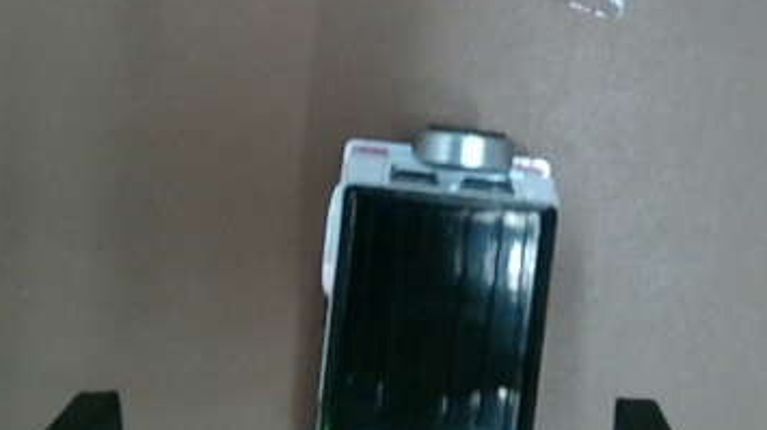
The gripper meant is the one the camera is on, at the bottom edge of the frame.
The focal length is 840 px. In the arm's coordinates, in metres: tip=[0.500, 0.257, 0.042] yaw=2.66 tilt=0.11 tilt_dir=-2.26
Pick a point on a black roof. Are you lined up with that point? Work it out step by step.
Black roof: pixel (431, 405)
Spot straight below the gripper: (377, 408)
Error right in the image ~ 0.011 m
Error up in the image ~ 0.000 m
Image right, in the arm's axes = (cos(yaw), sin(yaw)) = (cos(2.66), sin(2.66)) = (-0.886, 0.463)
Image up, in the arm's axes = (-sin(yaw), cos(yaw)) = (-0.463, -0.886)
Move = error right * image right + error up * image up = 0.011 * (-0.886, 0.463) + 0.000 * (-0.463, -0.886) = (-0.010, 0.005) m
Target = tip + move = (0.500, 0.257) + (-0.010, 0.005) = (0.490, 0.262) m
Distance to move = sqrt((-0.010)**2 + 0.005**2) = 0.011 m
Lined up (within 0.02 m)? 0.011 < 0.02, so yes
